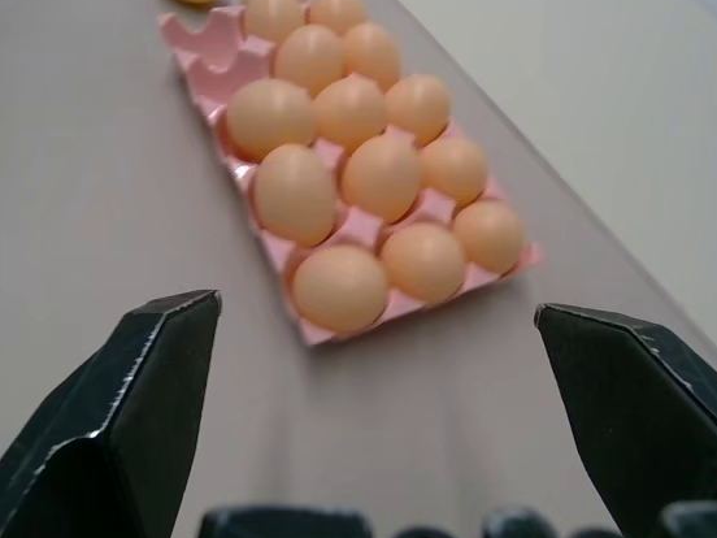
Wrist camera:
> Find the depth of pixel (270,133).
250 mm.
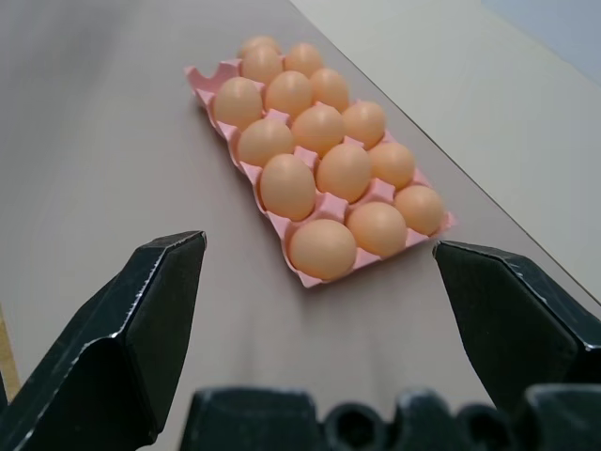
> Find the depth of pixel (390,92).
427 mm.
